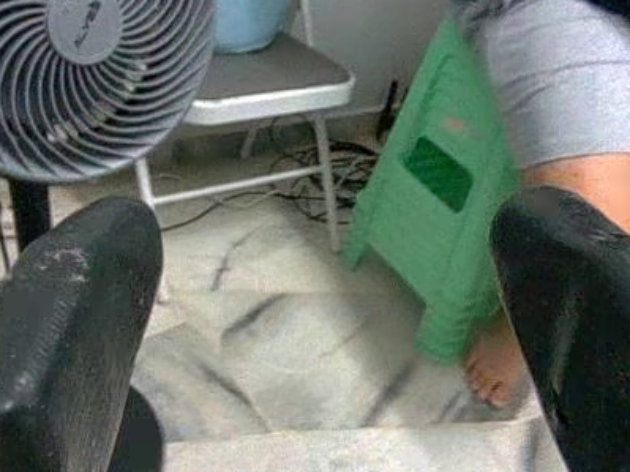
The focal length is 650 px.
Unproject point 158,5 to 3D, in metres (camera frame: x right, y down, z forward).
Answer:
(-0.129, -0.189, 0.511)

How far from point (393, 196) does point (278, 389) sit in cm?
39.7

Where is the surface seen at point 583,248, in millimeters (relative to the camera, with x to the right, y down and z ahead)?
(32, 1, 78)

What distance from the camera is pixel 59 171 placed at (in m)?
0.497

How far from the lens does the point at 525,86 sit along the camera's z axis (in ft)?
2.708

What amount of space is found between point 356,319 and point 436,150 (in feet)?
1.111

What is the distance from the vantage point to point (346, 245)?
128.3 centimetres

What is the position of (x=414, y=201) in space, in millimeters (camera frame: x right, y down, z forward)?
(172, -61, 1134)

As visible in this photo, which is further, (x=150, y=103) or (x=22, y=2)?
(x=150, y=103)

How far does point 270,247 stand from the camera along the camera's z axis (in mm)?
1291

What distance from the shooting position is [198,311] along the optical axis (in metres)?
1.127

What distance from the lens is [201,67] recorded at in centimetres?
55.1

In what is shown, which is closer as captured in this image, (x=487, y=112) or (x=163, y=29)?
(x=163, y=29)

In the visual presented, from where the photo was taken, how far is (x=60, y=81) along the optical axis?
475mm

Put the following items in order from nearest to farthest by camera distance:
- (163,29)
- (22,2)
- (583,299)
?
(583,299), (22,2), (163,29)

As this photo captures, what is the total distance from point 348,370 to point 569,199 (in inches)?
40.73

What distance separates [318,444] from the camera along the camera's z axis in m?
0.987

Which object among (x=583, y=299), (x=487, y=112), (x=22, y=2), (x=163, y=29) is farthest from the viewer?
(x=487, y=112)

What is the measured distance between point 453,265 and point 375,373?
0.225m

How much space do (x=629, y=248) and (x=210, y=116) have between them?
0.956 m

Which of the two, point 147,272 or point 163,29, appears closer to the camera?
point 147,272

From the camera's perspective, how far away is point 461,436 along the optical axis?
3.457 ft

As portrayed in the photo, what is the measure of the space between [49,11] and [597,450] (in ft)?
1.547
